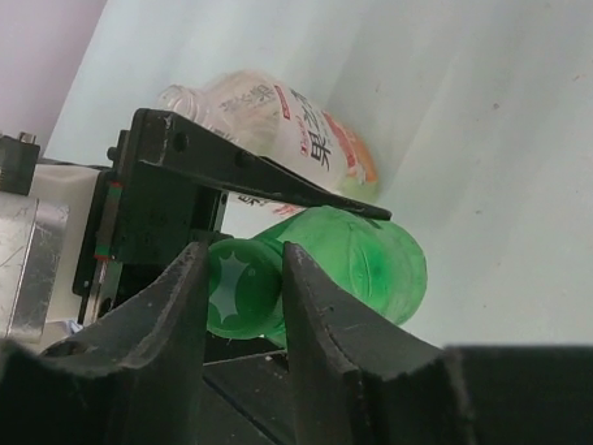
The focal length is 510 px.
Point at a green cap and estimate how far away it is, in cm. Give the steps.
Position in the image: (245, 267)
Opposite edges: (245, 240), (245, 338)
Size in pixels = 338 - 240 = 98 px
Real size: about 3.0 cm
Depth = focal length * real size / size in pixels = 510 * 3.0 / 98 = 15.6 cm
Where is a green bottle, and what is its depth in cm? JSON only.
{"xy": [368, 256], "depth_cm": 20.1}
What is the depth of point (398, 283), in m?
0.214
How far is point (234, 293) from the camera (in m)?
0.150
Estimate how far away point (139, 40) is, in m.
0.690
